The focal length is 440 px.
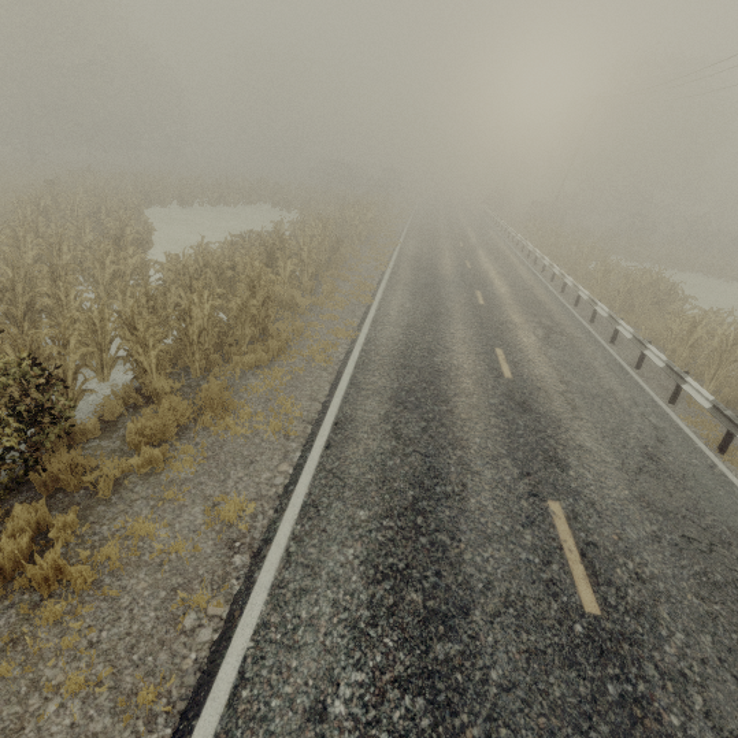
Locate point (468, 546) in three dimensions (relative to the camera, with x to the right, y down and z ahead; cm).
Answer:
(124, 222, 571)

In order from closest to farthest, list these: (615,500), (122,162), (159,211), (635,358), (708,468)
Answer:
(615,500), (708,468), (635,358), (159,211), (122,162)

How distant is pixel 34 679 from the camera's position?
3.95 m

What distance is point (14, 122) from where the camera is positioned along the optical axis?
3470 centimetres

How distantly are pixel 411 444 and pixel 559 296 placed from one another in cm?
1403

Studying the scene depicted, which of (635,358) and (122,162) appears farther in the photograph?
(122,162)

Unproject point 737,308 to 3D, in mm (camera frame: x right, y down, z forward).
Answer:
(21082, -3554, 25780)

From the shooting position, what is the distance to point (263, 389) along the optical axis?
8825 millimetres

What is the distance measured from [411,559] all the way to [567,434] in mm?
4546

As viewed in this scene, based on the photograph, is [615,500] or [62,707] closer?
[62,707]

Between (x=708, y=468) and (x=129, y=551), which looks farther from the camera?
(x=708, y=468)

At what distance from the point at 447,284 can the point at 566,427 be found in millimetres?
9938

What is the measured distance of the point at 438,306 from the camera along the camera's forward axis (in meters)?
14.7

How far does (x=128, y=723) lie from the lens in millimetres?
3802

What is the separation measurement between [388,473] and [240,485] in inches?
86.6

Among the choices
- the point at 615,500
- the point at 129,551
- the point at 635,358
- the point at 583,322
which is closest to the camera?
the point at 129,551

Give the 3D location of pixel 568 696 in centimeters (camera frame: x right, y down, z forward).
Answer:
(184, 300, 431)

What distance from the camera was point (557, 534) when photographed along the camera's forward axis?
6.11 meters

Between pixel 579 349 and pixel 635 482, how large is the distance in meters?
6.21

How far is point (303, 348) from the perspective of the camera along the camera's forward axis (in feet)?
35.7
